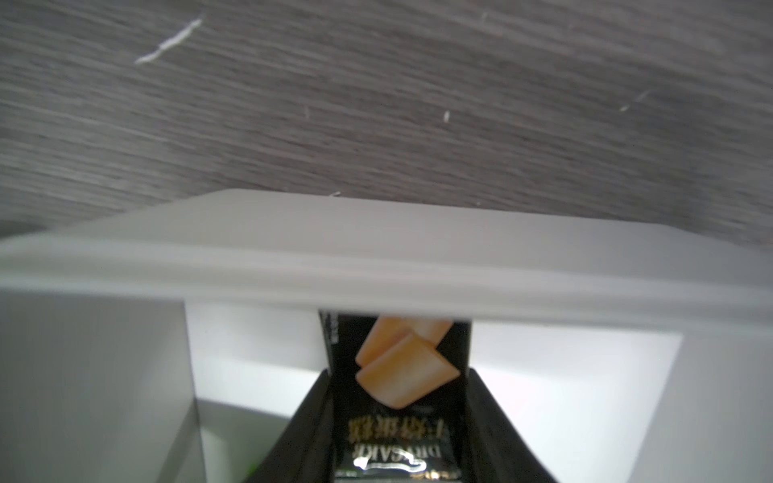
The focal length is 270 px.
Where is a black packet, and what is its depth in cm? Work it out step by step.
Position in the image: (398, 418)
Endpoints: (332, 397), (464, 403)
Apparent size = √((464 - 332)² + (403 - 397)²) = 132 px
Physical size ≈ 3.5 cm
Distance from the camera = focal length × physical size / apparent size = 270 × 3.5 / 132 = 7.2 cm
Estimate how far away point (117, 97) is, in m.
0.079
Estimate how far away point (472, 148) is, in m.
0.084
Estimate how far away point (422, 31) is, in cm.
7.6
